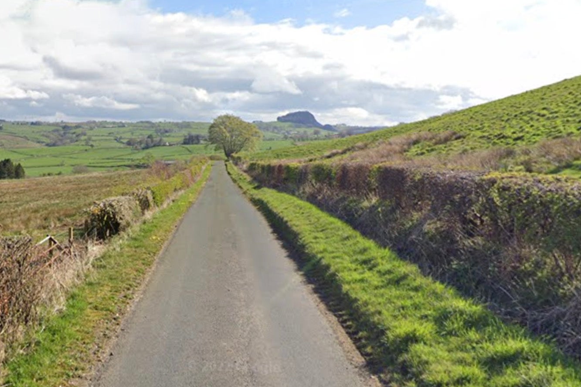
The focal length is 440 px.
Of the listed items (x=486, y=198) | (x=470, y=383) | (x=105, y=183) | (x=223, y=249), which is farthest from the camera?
(x=105, y=183)

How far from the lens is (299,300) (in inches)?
384

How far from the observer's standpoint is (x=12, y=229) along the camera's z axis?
2283 centimetres

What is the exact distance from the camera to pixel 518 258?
29.0ft

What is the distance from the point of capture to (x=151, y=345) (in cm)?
703

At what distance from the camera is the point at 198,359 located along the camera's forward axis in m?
6.58

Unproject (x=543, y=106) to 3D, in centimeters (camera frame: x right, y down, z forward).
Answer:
(2577, -887, 4894)

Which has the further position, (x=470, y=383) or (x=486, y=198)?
(x=486, y=198)

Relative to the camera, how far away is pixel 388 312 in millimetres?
8246

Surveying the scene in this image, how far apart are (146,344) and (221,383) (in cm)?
187

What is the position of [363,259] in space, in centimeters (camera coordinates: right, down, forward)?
(188, 175, 1195)

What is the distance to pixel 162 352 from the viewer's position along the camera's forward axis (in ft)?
22.2

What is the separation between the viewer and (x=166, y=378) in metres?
5.94

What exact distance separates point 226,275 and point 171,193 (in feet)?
69.8

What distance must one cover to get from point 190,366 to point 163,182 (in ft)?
80.4

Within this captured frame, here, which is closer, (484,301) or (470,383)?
(470,383)

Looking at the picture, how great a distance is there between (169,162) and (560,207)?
70.3 meters

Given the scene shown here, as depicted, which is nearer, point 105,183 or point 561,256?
point 561,256

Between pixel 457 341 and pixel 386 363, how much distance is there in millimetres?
1107

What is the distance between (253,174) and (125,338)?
2117 inches

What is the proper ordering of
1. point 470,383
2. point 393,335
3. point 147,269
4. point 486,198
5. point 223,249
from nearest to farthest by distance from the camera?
point 470,383
point 393,335
point 486,198
point 147,269
point 223,249

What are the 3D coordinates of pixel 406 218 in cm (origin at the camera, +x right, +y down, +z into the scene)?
(351, 79, 1420)

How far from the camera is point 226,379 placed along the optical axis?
6006 millimetres
